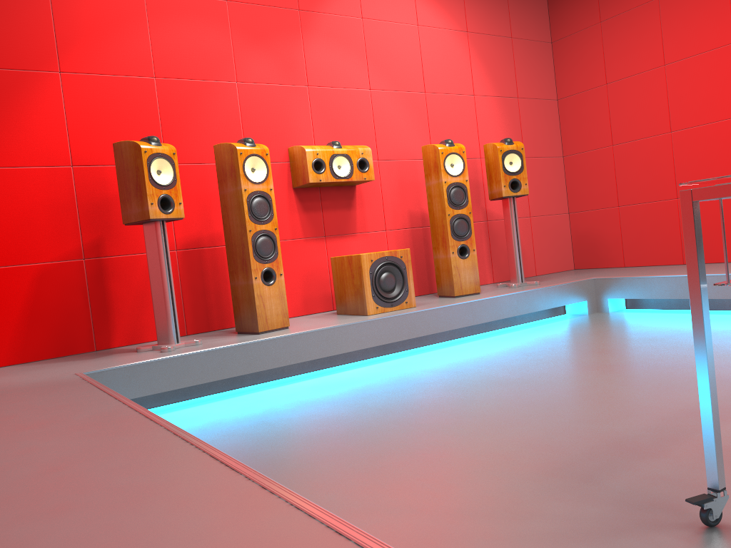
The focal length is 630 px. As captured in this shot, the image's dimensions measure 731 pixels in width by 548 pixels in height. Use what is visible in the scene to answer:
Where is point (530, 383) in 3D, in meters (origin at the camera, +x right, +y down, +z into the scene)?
(0.69, 0.46, 2.64)

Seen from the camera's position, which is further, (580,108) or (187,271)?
(580,108)

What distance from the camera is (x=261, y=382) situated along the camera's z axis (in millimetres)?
3306

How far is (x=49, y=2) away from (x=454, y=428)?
3029mm

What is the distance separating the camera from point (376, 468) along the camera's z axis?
5.98 ft

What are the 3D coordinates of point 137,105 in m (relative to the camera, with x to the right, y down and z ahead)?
(-1.29, -0.95, 3.58)

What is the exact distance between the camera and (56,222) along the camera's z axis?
131 inches

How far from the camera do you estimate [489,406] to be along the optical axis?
2354 mm

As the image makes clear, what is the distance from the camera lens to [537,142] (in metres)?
5.40

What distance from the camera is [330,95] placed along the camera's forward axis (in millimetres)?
4279

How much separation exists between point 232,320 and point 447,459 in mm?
2289

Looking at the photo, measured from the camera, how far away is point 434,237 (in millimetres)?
4319

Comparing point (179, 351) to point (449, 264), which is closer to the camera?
point (179, 351)

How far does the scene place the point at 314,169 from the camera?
3926 mm

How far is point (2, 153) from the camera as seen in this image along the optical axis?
320 centimetres

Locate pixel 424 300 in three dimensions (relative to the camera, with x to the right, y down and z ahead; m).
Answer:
(0.40, 0.18, 4.28)

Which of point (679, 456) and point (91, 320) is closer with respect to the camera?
point (679, 456)

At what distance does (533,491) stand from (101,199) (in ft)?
9.27

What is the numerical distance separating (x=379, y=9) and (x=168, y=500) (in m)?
4.17

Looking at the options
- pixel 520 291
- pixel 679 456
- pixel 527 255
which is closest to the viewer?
pixel 679 456

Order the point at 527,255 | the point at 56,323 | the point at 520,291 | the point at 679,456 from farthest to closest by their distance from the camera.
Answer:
the point at 527,255 > the point at 520,291 > the point at 56,323 > the point at 679,456

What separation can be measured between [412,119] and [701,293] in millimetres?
3629

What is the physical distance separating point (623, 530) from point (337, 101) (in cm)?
353
